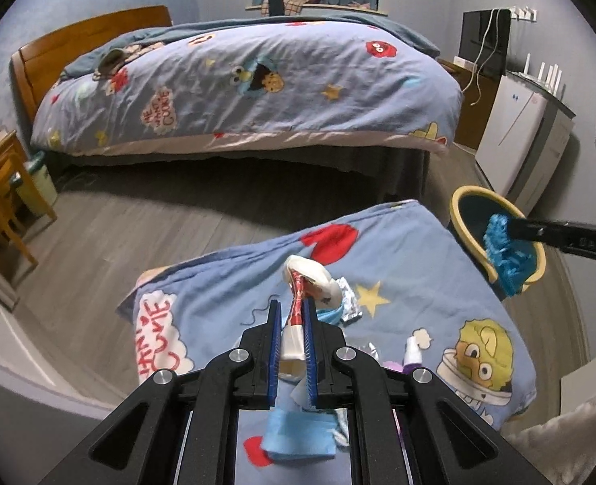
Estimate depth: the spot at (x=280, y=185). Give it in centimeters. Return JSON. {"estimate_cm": 84}
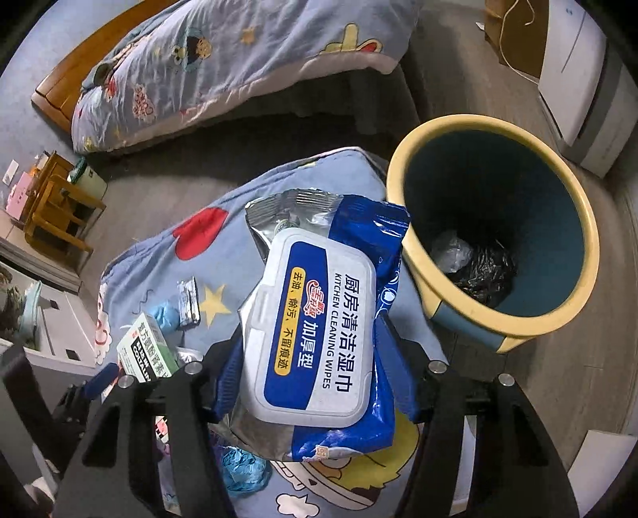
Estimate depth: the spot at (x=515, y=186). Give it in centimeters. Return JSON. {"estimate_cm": 25}
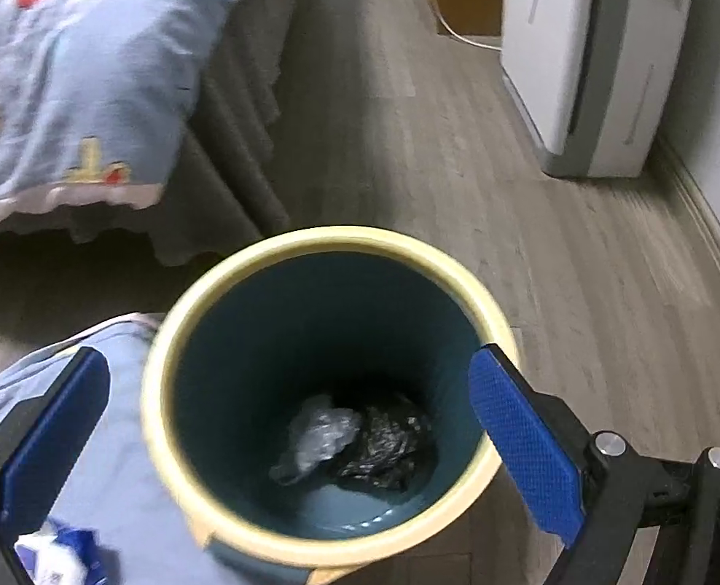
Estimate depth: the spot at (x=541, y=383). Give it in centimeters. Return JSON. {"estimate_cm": 56}
